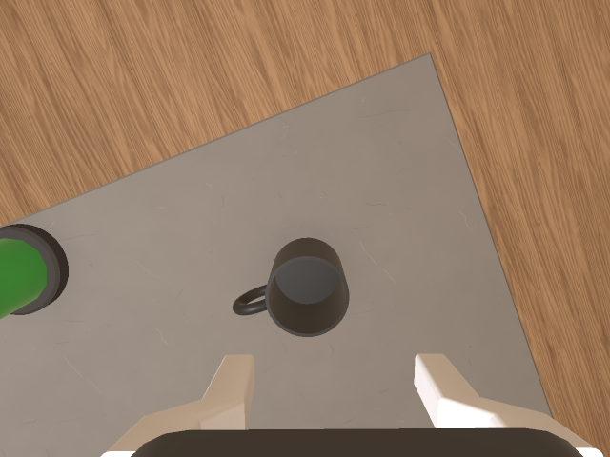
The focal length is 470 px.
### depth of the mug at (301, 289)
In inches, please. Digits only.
18.7

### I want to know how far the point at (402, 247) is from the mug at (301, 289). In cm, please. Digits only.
11.1

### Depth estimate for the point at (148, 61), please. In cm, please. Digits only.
113.1

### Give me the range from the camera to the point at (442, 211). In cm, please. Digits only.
46.4

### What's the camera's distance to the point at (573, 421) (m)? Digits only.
1.279

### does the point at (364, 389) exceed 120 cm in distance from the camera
No.

